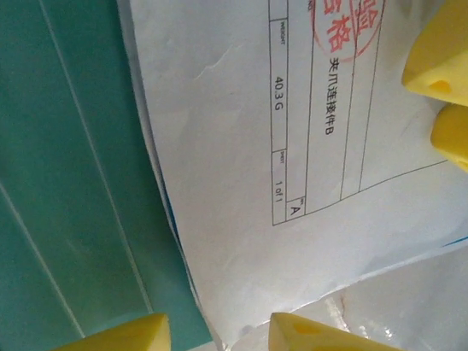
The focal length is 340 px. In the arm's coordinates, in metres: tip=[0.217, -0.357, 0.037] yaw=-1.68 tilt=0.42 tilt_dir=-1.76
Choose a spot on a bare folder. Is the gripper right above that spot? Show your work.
Bare folder: at (43, 171)
Where the gripper would land: (197, 291)
Offset right in the picture ≈ -0.034 m
Offset up in the picture ≈ 0.048 m
Picture right, in the arm's axes = (cos(yaw), sin(yaw)) = (cos(-1.68), sin(-1.68)) = (-0.109, -0.994)
Picture up, in the arm's axes = (-sin(yaw), cos(yaw)) = (0.994, -0.109)
Move = offset right × picture right + offset up × picture up = -0.034 × (-0.109, -0.994) + 0.048 × (0.994, -0.109) = (0.051, 0.029) m
New position = tip + move = (0.217, -0.357) + (0.051, 0.029) = (0.268, -0.328) m
Length of the move = √(0.051² + 0.029²) = 0.059 m
Lined up (within 0.02 m)? 0.059 ≥ 0.02, so no
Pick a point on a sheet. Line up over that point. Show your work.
Sheet: at (239, 171)
Where the gripper would land: (197, 291)
Offset right in the picture ≈ 0.014 m
Offset up in the picture ≈ 0.039 m
Picture right, in the arm's axes = (cos(yaw), sin(yaw)) = (cos(-1.68), sin(-1.68)) = (-0.109, -0.994)
Picture up, in the arm's axes = (-sin(yaw), cos(yaw)) = (0.994, -0.109)
Move = offset right × picture right + offset up × picture up = 0.014 × (-0.109, -0.994) + 0.039 × (0.994, -0.109) = (0.037, -0.018) m
New position = tip + move = (0.217, -0.357) + (0.037, -0.018) = (0.254, -0.375) m
Length of the move = √(0.037² + (-0.018)²) = 0.041 m
Lined up to begin with (within 0.02 m)? 0.041 ≥ 0.02, so no
